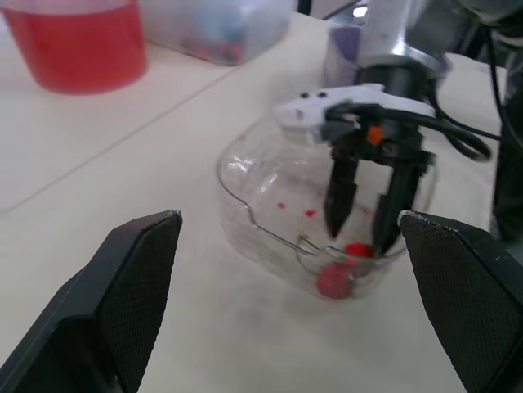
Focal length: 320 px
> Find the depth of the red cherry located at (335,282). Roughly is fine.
24 centimeters.
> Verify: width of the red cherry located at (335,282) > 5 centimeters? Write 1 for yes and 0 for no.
0
